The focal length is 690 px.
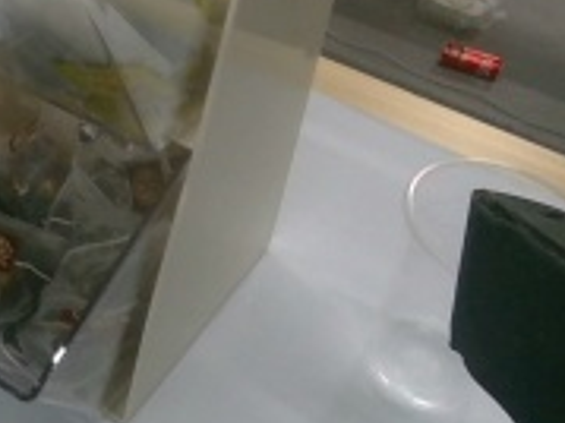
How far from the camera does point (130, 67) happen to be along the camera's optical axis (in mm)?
168

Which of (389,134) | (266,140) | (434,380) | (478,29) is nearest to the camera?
(266,140)

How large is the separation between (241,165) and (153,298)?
0.195 feet

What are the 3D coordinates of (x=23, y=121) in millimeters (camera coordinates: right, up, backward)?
(-113, 39, -284)

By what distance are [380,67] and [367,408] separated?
1.513m

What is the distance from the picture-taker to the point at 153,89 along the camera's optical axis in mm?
185

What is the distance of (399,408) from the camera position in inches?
12.29

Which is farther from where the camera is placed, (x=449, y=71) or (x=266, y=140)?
(x=449, y=71)

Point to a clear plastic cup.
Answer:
[427,301]

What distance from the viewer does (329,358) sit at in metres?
0.323

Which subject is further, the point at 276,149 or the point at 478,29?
the point at 478,29

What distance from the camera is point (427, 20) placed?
195.5 centimetres

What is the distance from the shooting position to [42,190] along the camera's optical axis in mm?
280

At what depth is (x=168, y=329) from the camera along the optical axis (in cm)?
26.9

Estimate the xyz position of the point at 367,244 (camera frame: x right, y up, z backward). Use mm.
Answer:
(43, -17, -378)

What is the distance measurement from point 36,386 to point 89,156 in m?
0.107

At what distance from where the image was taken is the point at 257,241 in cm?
33.2

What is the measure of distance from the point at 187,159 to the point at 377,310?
16.4 cm
